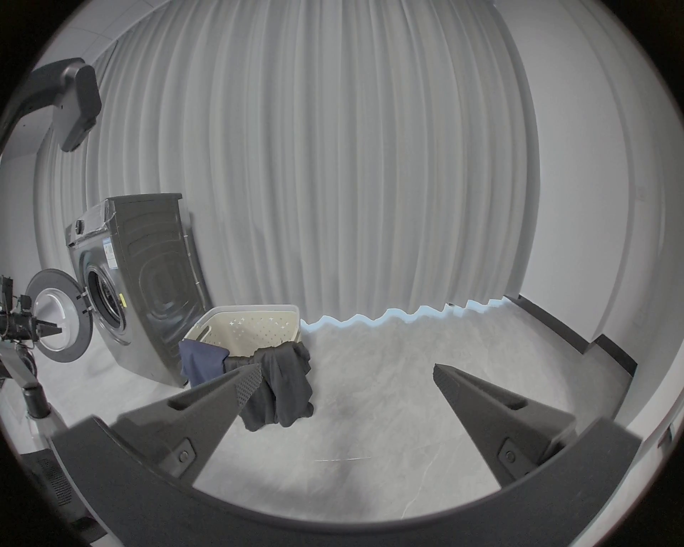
Input: Say the depth of the spot at pixel <381, 332>. Give it in cm. No need to be exact.
Output: 105
Input: Say the depth of the spot at pixel <470, 336>. Give it in cm. No need to be exact.
Output: 93
Input: Say the depth of the spot at pixel <313, 304>. Give it in cm. No need to be exact.
Output: 107
Input: Say the depth of the spot at pixel <483, 365>. Give it in cm. No need to be exact.
Output: 73
Input: Say the depth of the spot at pixel <264, 426>. Give it in cm. No need to be exact.
Output: 53
Input: Say the depth of the spot at pixel <264, 404>. Give it in cm. No need to be exact.
Output: 45
